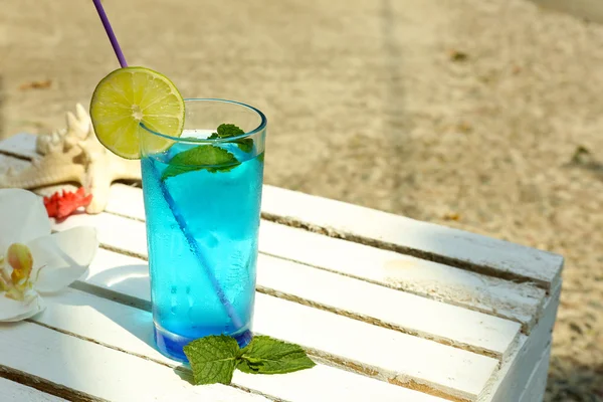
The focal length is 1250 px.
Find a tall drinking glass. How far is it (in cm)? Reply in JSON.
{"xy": [203, 222], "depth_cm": 68.2}
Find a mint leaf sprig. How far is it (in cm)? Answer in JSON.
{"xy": [244, 360], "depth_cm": 71.2}
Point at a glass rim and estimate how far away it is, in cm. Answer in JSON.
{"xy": [213, 140], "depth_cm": 65.9}
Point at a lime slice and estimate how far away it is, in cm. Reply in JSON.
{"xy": [136, 109], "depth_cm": 68.7}
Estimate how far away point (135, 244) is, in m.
0.847
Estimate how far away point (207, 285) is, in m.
0.692
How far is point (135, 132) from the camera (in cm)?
69.8
